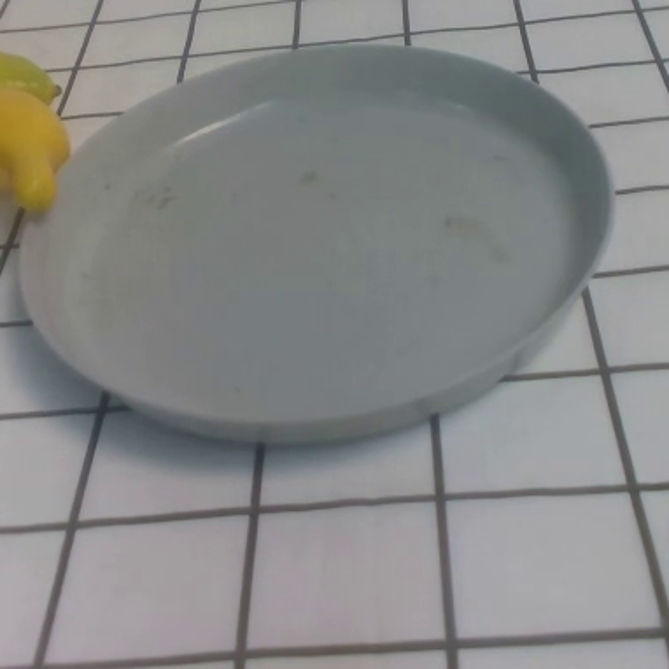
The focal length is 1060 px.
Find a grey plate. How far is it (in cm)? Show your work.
Pixel: (316, 240)
Edges: (19, 277), (611, 212)
Apparent size = sqrt((611 - 19)^2 + (277 - 212)^2) = 596 px
Actual size: about 18.7 cm
Depth = focal length * actual size / apparent size = 1060 * 18.7 / 596 = 33.3 cm
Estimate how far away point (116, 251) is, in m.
0.366
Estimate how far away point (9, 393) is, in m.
0.325
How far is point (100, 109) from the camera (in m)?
0.443
